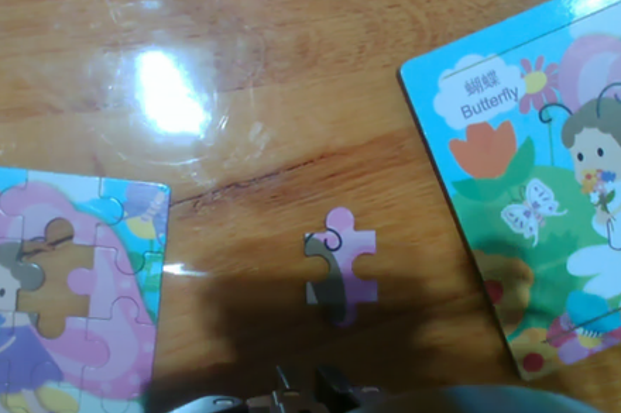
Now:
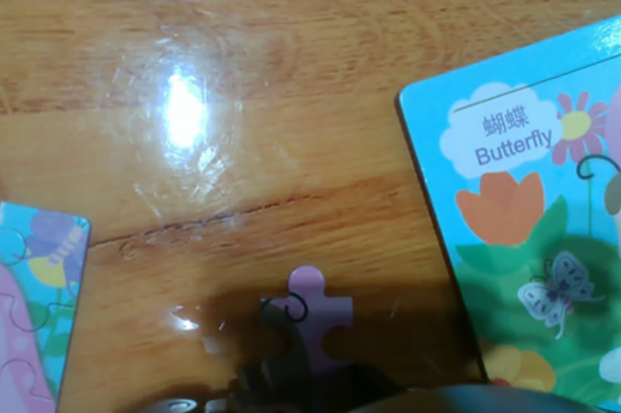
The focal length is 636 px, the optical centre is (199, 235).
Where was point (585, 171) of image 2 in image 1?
[545, 116]
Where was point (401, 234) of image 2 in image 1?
[409, 177]
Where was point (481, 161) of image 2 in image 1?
[466, 115]
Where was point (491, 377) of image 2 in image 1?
[485, 279]
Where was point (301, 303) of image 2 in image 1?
[336, 236]
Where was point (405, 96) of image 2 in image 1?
[405, 70]
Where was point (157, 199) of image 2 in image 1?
[219, 165]
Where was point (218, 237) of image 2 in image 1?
[268, 191]
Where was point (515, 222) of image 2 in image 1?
[495, 159]
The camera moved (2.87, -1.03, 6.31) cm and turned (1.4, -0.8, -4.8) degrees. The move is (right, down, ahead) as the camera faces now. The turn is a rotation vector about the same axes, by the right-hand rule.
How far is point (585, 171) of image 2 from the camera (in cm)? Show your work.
Match in image 1: (545, 116)
Lens distortion: small
With the camera's turn undone = (545, 116) rotated by (-1.4, 0.8, 4.8) degrees = (563, 161)
Shift in x = 563 - 585 = -22 px
Pixels from centre = 563 - 199 = 364 px
Depth = (focal length · move right - pixels from centre · move ahead) / shift = (636 · 2.87 - 364 · 6.31) / (-22) = (1825.32 - 2296.84) / (-22) = -471.52 / (-22) = 21.4 cm
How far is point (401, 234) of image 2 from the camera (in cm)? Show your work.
Match in image 1: (409, 177)
Lens distortion: small
With the camera's turn undone = (409, 177) rotated by (-1.4, 0.8, 4.8) degrees = (422, 211)
Shift in y = 211 - 234 = -23 px
Pixels from centre = 211 - 235 = -24 px
Depth = (focal length · move down - pixels from centre · move ahead) / shift = (636 · (-1.03) - (-24) · 6.31) / (-23) = (-655.08 - (-151.44)) / (-23) = -503.64 / (-23) = 21.9 cm
